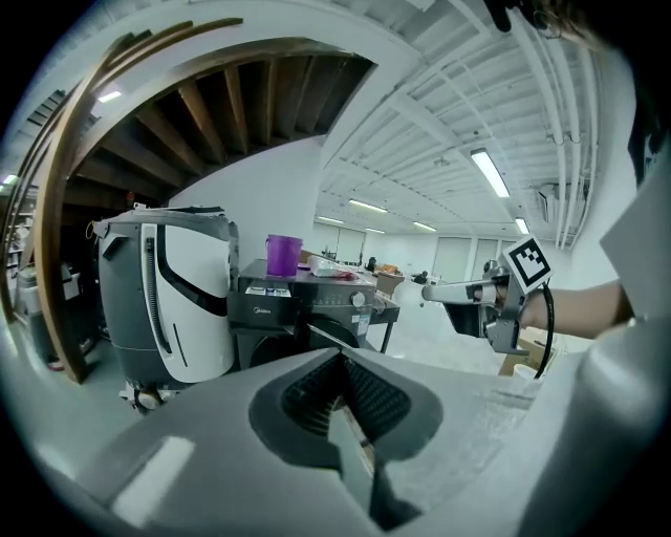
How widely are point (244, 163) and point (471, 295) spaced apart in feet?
7.176

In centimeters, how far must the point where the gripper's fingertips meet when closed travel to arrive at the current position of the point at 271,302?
36.4

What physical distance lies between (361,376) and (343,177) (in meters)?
3.677

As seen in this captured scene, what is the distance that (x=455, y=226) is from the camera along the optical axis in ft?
14.163

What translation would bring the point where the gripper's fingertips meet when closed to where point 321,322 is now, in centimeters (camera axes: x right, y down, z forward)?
(-6.7, 15.3, 48.6)

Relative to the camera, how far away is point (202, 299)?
583 mm

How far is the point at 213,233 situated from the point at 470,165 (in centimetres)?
270.4

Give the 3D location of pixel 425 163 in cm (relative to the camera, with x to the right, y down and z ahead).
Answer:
(136.6, -164.6, 198.5)

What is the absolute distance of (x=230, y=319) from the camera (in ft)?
1.261

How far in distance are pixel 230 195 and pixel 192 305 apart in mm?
1497

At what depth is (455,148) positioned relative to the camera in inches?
50.38

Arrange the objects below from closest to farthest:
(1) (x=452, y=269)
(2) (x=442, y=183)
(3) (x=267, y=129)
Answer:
(3) (x=267, y=129), (2) (x=442, y=183), (1) (x=452, y=269)

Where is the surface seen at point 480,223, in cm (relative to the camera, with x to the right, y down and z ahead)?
(407.7, -129.3, 347.2)

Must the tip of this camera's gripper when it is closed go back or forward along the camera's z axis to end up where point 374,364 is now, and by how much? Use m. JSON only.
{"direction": "back", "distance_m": 0.028}

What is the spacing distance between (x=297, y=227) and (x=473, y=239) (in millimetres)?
5941

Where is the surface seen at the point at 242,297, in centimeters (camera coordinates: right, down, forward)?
(-25.4, 7.6, 38.9)

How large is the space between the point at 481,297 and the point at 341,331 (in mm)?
548

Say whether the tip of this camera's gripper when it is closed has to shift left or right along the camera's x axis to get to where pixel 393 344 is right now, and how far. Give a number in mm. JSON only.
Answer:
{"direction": "right", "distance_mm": 887}

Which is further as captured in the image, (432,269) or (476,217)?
(432,269)

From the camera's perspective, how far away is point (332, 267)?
76.8 centimetres

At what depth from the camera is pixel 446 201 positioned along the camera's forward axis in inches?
120.29

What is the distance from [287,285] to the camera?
23.08 inches

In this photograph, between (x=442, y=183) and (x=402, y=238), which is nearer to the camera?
(x=442, y=183)

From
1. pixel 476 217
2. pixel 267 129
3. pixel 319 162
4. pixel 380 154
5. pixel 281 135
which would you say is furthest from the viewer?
pixel 476 217

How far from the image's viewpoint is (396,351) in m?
2.064

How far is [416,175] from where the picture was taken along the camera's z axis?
7.958 ft

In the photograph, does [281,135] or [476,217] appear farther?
[476,217]
